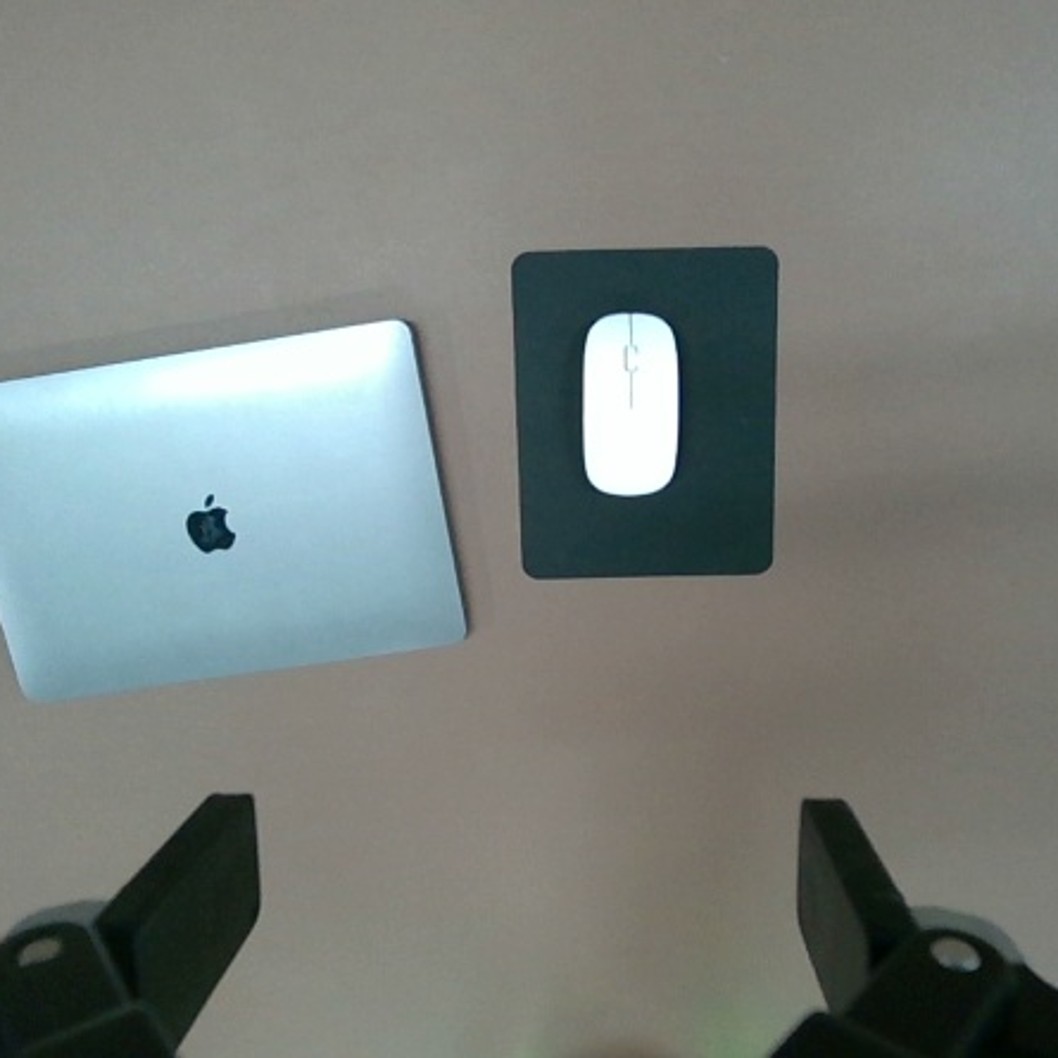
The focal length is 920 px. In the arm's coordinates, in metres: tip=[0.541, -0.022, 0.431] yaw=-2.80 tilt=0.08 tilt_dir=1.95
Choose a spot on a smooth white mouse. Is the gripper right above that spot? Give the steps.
Smooth white mouse: at (633, 345)
Where the gripper would land: (566, 477)
Error right in the image ≈ 0.042 m
Error up in the image ≈ 0.084 m
Image right, in the arm's axes = (cos(yaw), sin(yaw)) = (cos(-2.80), sin(-2.80)) = (-0.942, -0.335)
Image up, in the arm's axes = (-sin(yaw), cos(yaw)) = (0.335, -0.942)
Move = error right · image right + error up · image up = 0.042 · (-0.942, -0.335) + 0.084 · (0.335, -0.942) = (-0.011, -0.093) m
Goal = tip + move = (0.541, -0.022) + (-0.011, -0.093) = (0.530, -0.115) m
Length of the move = √((-0.011)² + (-0.093)²) = 0.094 m
Lined up (within 0.02 m)? 0.094 ≥ 0.02, so no
